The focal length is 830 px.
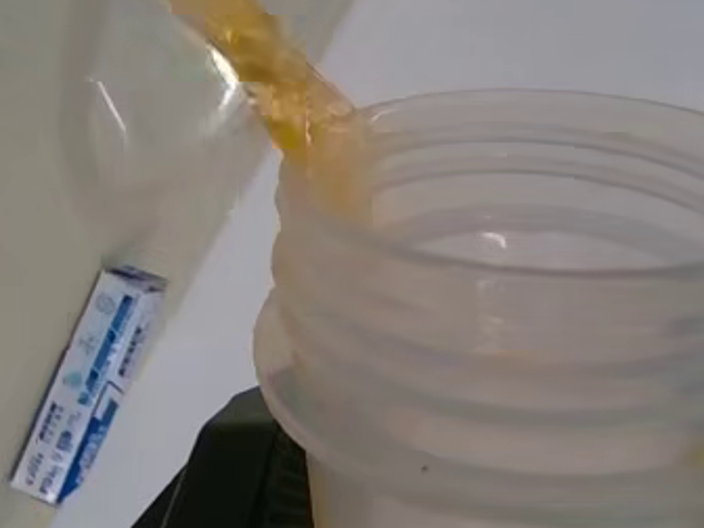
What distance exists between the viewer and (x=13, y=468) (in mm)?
556

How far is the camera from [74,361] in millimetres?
544

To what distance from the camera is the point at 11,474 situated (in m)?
0.557

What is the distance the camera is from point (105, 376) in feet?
1.797

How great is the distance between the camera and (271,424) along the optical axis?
75 mm

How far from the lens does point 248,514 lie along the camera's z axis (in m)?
0.065

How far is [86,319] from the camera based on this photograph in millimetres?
539
